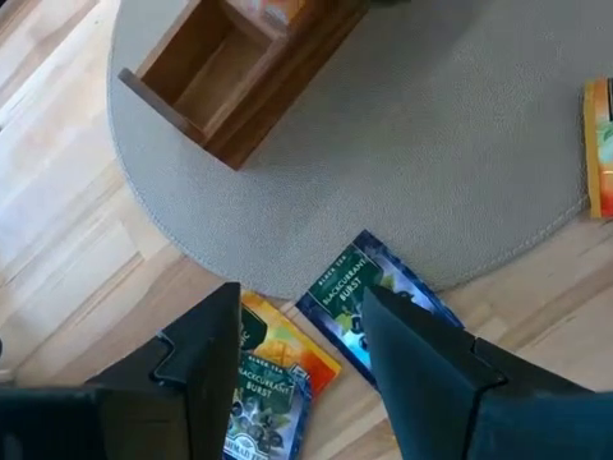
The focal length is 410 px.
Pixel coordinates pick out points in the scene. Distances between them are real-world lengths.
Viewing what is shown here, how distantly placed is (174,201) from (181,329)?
0.782ft

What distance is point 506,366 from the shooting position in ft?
0.223

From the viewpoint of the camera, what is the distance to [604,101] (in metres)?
0.234

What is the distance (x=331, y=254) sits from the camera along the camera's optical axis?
262 millimetres

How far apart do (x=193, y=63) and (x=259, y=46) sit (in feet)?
0.161

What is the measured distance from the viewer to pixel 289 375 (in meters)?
0.251

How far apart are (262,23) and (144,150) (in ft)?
0.433

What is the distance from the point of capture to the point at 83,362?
29.6 centimetres

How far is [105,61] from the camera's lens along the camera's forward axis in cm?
33.8

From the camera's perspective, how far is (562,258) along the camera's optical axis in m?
0.230

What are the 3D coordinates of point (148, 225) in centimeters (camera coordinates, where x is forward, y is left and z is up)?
(30.0, 11.8, 0.3)

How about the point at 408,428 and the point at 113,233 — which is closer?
the point at 408,428

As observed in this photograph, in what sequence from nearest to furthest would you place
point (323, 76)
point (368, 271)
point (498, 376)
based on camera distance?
point (498, 376), point (368, 271), point (323, 76)

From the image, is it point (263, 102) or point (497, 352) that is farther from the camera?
point (263, 102)

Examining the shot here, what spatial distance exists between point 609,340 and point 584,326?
1.2cm

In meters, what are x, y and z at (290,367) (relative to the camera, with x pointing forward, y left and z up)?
(0.252, 0.010, -0.084)

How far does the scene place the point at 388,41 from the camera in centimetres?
27.5
